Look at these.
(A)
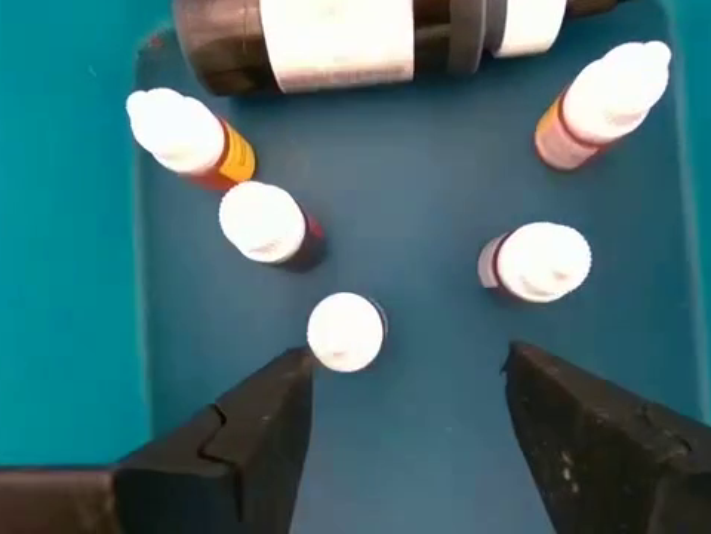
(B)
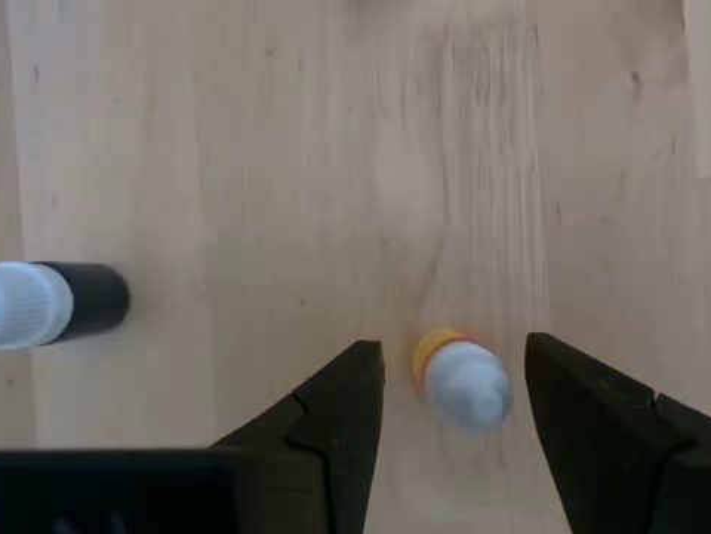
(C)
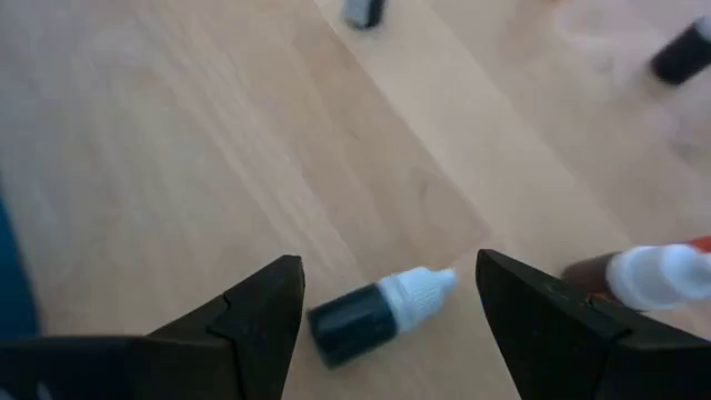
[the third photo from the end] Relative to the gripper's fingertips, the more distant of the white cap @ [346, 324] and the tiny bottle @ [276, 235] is the tiny bottle.
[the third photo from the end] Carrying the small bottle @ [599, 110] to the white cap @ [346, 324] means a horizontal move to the left in the frame.
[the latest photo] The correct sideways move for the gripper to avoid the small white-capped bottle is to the right.
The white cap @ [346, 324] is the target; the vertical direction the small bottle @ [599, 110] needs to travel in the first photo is down.
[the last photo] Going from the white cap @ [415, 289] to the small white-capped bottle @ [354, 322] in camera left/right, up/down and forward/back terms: 0.8 in to the left, 0.3 in down and 0.2 in back.
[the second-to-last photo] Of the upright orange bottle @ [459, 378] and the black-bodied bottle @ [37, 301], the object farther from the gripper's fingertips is the black-bodied bottle.
